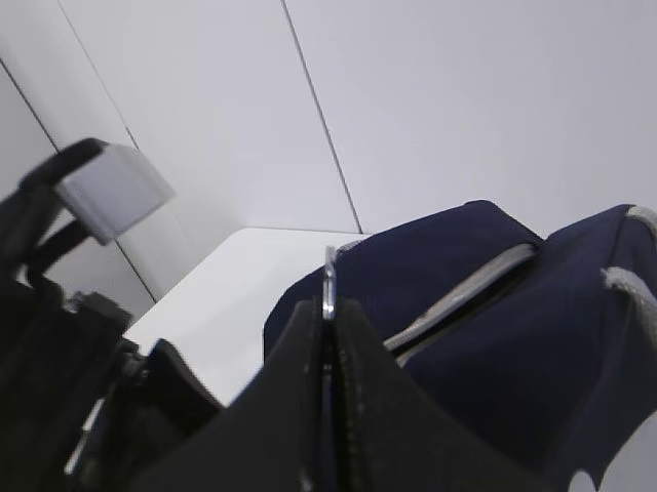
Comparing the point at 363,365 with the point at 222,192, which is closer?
the point at 363,365

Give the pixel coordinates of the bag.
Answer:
(482,339)

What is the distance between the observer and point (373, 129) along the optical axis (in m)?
0.600

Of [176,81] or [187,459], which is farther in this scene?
[176,81]

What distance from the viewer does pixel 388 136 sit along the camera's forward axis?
59.4 centimetres

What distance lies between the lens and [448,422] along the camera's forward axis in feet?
0.235

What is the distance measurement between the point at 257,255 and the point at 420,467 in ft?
2.390

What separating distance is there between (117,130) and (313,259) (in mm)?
442

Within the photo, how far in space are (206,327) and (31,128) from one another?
0.562 m

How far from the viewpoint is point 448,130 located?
548 millimetres

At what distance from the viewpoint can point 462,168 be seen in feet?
1.866

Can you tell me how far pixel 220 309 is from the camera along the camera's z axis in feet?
2.276

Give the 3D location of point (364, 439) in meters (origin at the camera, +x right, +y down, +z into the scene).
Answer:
(0.005, 0.028, 0.067)

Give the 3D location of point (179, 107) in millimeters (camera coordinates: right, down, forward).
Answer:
(-229, -182, 764)

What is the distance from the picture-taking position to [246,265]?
0.761m

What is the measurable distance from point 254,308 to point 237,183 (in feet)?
0.757

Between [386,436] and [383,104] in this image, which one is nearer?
[386,436]

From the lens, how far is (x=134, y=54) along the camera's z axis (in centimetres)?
74.2
